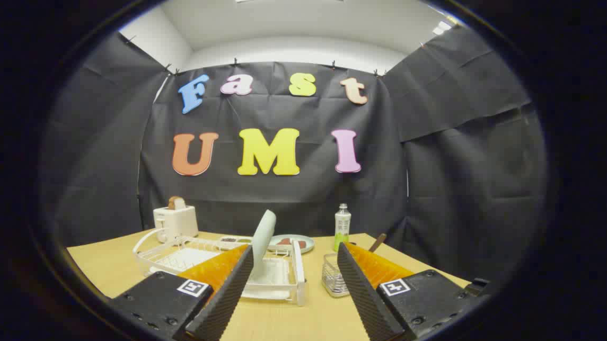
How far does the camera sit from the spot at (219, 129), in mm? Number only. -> 937
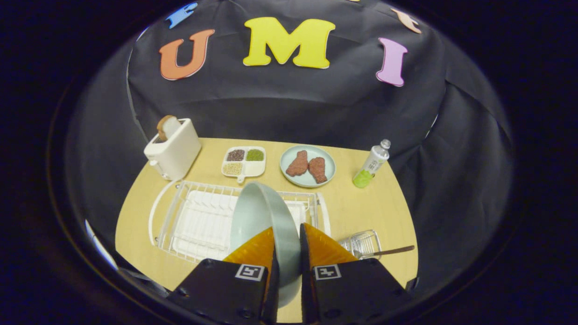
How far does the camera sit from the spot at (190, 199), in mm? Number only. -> 389
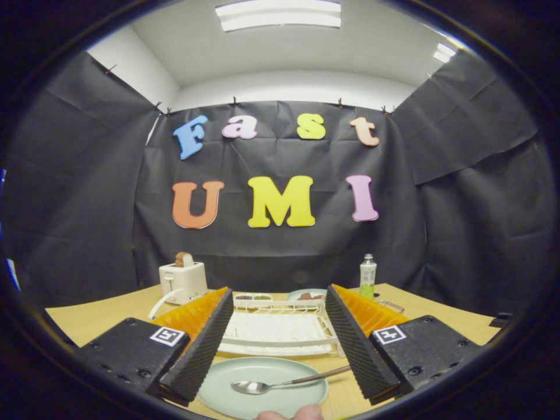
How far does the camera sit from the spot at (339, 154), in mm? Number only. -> 1089
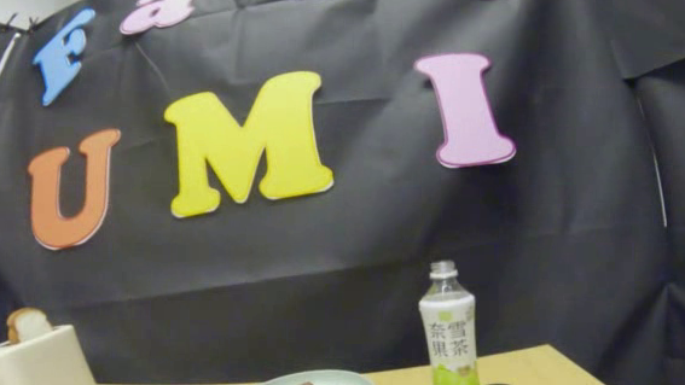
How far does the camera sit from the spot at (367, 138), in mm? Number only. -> 802
